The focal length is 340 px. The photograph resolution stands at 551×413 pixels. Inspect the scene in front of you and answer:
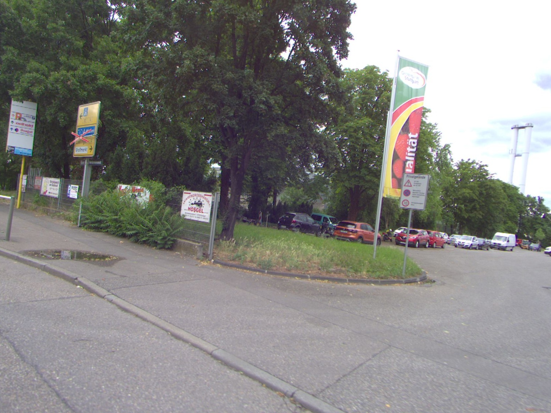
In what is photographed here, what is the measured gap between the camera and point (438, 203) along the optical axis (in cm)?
7055

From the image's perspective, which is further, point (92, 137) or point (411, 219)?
point (411, 219)

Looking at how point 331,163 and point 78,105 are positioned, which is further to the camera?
point 78,105

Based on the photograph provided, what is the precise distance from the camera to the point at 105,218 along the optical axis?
10245mm

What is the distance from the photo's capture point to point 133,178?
11214 millimetres

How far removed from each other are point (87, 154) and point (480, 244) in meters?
46.2

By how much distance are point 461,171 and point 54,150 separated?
2923 inches

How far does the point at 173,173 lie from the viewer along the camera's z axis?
1147cm

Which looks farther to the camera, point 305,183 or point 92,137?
point 305,183

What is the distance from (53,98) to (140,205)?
28.3ft

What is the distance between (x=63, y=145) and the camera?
62.7ft

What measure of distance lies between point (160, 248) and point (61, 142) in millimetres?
15644

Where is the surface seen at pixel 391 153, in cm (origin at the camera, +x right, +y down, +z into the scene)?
(452, -199, 1349)

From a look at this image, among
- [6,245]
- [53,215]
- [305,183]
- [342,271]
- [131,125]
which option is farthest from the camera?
[305,183]

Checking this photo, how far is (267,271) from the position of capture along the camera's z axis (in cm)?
780

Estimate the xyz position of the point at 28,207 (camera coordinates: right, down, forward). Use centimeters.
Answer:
(-1212, 3, 1626)

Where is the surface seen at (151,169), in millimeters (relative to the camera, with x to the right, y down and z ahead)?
(-4133, -1192, 11142)

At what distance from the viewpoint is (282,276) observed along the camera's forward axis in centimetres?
773

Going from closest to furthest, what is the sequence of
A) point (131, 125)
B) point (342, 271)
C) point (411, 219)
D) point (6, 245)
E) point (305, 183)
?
point (6, 245) < point (342, 271) < point (131, 125) < point (305, 183) < point (411, 219)

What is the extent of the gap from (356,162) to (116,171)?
24.2m

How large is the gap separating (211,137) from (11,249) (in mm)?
16123

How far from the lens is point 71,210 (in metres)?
13.4

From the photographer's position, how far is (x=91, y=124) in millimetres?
11103
